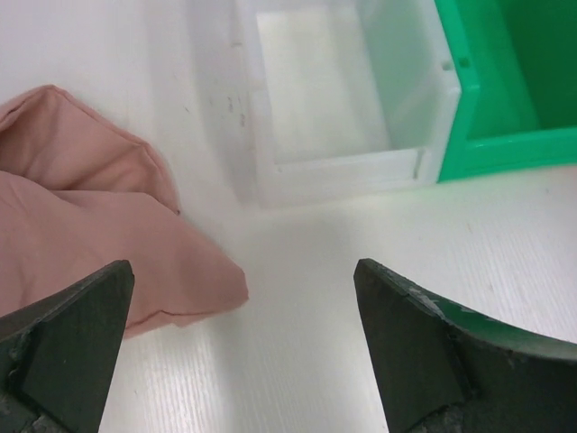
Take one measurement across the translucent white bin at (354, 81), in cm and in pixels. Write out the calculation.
True size: about 12.0 cm
Edge pixels: (250, 104), (457, 77)
Size in pixels = sqrt((457 - 250)^2 + (104 - 77)^2) = 209 px
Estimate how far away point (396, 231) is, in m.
0.28
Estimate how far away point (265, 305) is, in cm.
26.5
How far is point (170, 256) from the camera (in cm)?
22.4
